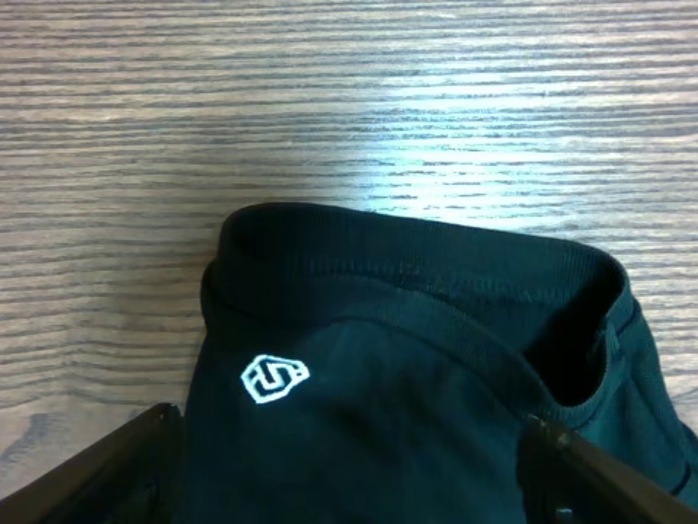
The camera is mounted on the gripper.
Operator: The white logo at 274,373 is where the dark cloth at 458,328 has to end up. Which way does it move, left or right?
[1] right
[2] left
Robot: [2] left
Operator: Would the fingertips stop short of the white logo at 274,373 with the gripper advancing 5.8 centimeters?
[1] No
[2] Yes
Robot: [1] No
